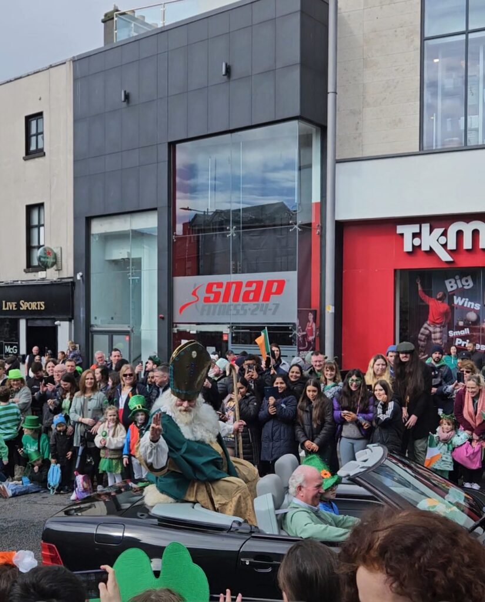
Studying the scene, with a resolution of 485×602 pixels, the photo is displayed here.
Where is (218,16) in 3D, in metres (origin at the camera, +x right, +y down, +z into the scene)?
(-0.62, -7.34, 17.12)

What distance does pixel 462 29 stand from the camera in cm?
1498

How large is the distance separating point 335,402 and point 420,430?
1103 millimetres

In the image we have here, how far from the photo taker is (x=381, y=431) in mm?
7516

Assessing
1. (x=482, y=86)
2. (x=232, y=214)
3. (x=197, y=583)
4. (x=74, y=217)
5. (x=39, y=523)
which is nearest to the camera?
(x=197, y=583)

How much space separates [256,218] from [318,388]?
9.72 metres

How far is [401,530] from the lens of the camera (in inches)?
54.7

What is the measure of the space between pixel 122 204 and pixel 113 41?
504cm

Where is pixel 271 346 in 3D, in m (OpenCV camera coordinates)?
(0.57, 0.90, 13.17)

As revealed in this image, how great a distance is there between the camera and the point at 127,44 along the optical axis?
19.3 meters

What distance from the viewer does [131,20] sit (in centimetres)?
1945

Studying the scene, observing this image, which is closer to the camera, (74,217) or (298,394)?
(298,394)

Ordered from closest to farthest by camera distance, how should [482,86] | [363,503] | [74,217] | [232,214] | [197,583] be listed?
[197,583] → [363,503] → [482,86] → [232,214] → [74,217]

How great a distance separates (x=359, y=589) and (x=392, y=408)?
20.5 ft

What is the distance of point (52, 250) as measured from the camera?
21578mm

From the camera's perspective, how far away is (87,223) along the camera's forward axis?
20.9 m

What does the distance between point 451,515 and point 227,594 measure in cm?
239

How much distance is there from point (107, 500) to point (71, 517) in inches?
12.7

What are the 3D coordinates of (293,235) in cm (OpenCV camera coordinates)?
(125, -163, 1647)

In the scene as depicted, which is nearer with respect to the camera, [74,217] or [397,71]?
[397,71]

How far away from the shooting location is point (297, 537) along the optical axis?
4062 mm

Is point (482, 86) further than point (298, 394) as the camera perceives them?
Yes

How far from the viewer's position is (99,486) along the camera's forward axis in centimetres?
898
